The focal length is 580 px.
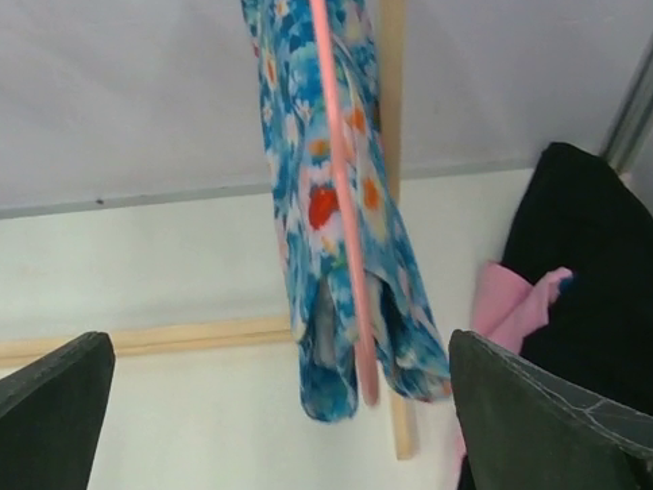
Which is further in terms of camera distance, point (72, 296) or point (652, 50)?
point (72, 296)

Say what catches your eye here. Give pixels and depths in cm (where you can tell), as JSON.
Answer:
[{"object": "skirt", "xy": [321, 180], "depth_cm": 25.2}, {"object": "pink hanger", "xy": [355, 247]}]

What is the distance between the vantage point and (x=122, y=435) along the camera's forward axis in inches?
22.33

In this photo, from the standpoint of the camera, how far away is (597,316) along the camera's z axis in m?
0.491

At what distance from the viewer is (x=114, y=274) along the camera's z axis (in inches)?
26.93

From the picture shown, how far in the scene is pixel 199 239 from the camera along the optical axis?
0.703 metres

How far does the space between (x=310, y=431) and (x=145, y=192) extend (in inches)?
15.21

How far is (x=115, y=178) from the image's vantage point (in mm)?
730

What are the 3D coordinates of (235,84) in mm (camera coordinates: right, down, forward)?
(-98, -170, 624)

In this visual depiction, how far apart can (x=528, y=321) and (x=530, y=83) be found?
0.877 feet

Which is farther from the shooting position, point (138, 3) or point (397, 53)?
point (138, 3)

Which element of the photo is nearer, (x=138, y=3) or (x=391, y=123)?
(x=391, y=123)

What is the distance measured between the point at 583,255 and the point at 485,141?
0.201 meters

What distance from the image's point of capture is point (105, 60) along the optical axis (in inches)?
23.28

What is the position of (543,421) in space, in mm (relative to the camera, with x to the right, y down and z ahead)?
(36, 29, 97)

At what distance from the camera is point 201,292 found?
660 millimetres

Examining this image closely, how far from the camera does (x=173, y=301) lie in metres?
0.655

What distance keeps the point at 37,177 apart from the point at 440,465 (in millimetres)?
588
